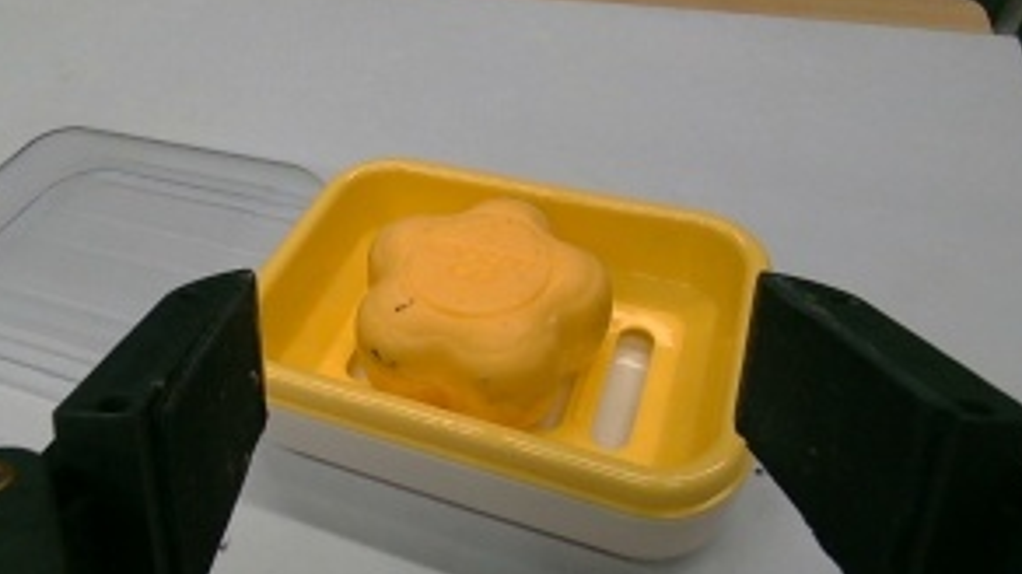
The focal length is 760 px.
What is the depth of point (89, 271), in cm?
26.5
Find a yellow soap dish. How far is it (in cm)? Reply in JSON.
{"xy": [701, 250], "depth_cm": 20.8}
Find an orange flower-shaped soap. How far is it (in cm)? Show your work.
Position in the image: (484, 302)
Endpoints: (369, 273), (598, 338)
Apparent size = √((598 − 369)² + (338 − 273)²) = 238 px
True size ≈ 5.9 cm
Depth = focal length × true size / apparent size = 760 × 5.9 / 238 = 18.8 cm
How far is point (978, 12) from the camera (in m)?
0.385
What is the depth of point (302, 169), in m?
0.295
